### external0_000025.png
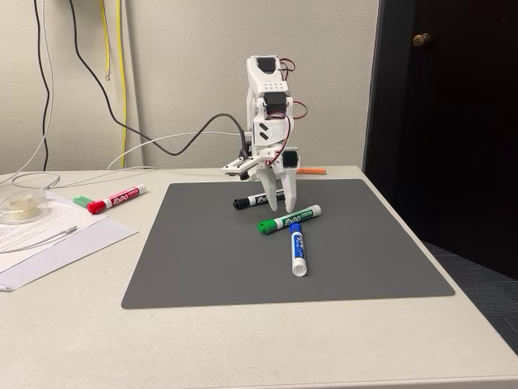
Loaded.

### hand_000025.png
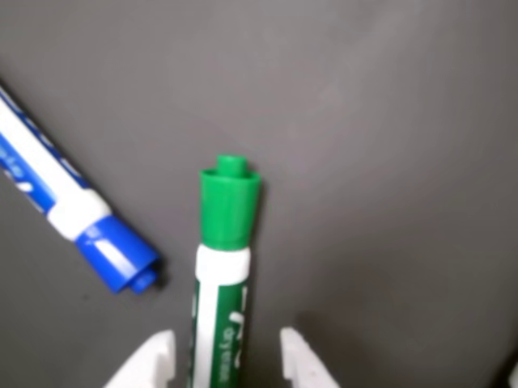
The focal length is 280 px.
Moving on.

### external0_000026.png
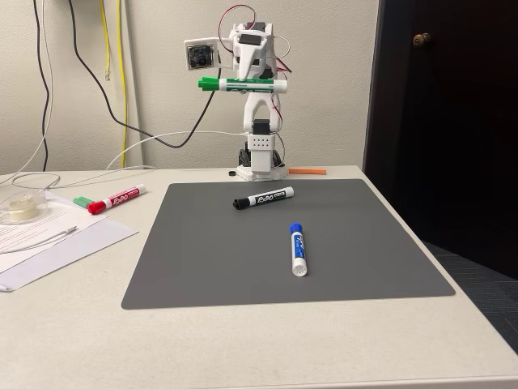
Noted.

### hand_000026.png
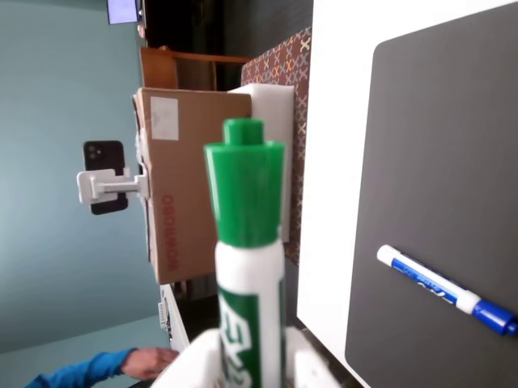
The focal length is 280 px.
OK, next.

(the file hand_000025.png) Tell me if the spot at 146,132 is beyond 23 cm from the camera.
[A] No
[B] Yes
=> [A]
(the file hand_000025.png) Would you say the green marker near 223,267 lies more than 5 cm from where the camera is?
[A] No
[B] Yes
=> [B]
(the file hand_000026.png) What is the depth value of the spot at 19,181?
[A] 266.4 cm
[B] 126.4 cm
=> [A]
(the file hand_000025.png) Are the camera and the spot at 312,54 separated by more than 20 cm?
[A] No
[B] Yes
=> [A]
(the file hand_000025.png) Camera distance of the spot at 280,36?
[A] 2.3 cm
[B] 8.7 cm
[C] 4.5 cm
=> [B]
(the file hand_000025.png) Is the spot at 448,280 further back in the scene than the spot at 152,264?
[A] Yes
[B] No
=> [B]
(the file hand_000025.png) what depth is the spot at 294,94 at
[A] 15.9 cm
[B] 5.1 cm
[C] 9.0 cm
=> [C]
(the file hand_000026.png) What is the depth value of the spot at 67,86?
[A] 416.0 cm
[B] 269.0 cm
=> [B]
